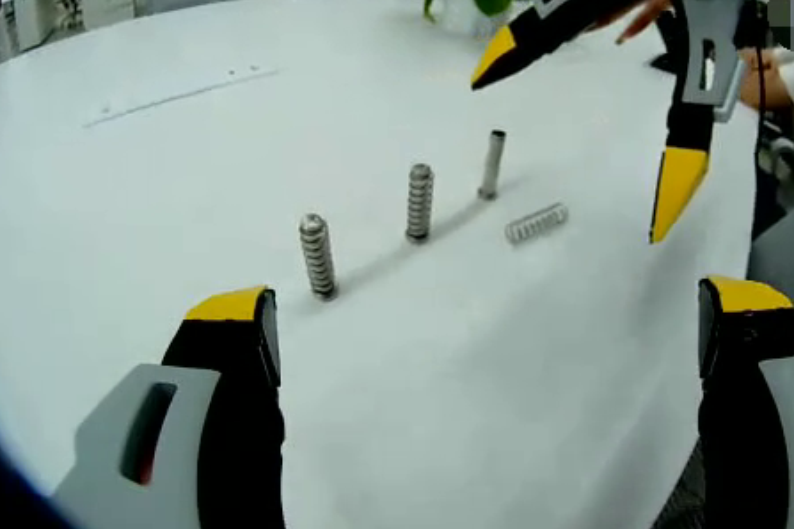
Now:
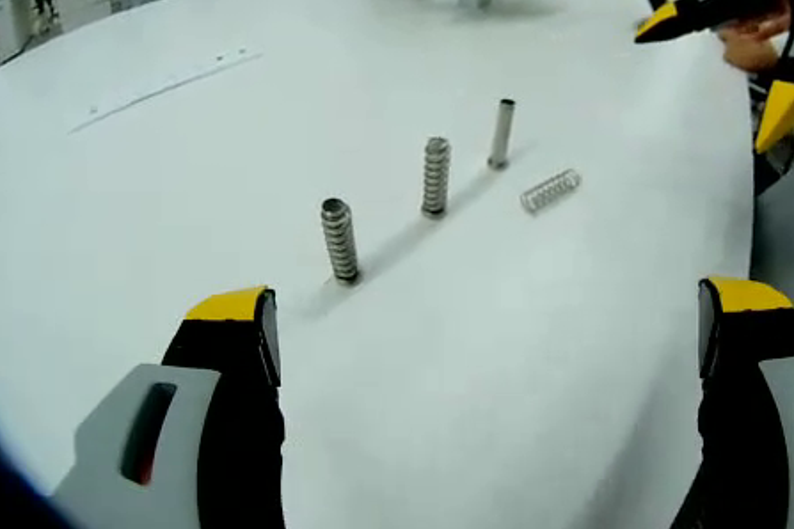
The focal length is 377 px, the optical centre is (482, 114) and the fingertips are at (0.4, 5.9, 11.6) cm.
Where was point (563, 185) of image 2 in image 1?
[551, 219]
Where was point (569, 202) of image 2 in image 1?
[555, 235]
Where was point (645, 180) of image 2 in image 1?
[638, 217]
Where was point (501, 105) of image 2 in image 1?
[492, 136]
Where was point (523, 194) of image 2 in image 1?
[508, 225]
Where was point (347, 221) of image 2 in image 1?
[324, 235]
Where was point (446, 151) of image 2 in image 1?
[429, 178]
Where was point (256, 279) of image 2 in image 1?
[253, 281]
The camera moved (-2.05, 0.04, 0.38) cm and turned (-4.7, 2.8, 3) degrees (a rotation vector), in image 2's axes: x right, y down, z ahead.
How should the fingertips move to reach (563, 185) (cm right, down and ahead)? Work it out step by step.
In image 1: (551, 219)
Lens distortion: small
Without the rotation = (551, 219) rotated by (4.7, -2.8, -3) degrees = (535, 183)
Parallax in x = 535 - 563 = -28 px
Pixels from centre = 535 - 482 = 53 px
Depth = (focal length * move right - pixels from centre * move ahead) / parallax = (377 * (-2.05) - 53 * 0.38) / (-28) = (-772.85 - 20.14) / (-28) = -792.99 / (-28) = 28.3 cm
Right of the camera: about 6.3 cm
Down from the camera: about 5.5 cm
From the fingertips = (right, down, depth) - fingertips = (6.3, 5.5, 28.3) - (0.4, 5.9, 11.6) = (5.9, -0.4, 16.7) cm
Would closing now pinch that exact spot? no
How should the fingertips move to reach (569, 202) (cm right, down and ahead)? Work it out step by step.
In image 1: (555, 235)
Lens distortion: small
Without the rotation = (555, 235) rotated by (4.7, -2.8, -3) degrees = (540, 197)
Parallax in x = 540 - 569 = -29 px
Pixels from centre = 540 - 482 = 58 px
Depth = (focal length * move right - pixels from centre * move ahead) / parallax = (377 * (-2.05) - 58 * 0.38) / (-29) = (-772.85 - 22.04) / (-29) = -794.89 / (-29) = 27.4 cm
Right of the camera: about 6.6 cm
Down from the camera: about 6.6 cm
From the fingertips = (right, down, depth) - fingertips = (6.6, 6.6, 27.4) - (0.4, 5.9, 11.6) = (6.2, 0.7, 15.8) cm
Would closing now pinch that exact spot? no
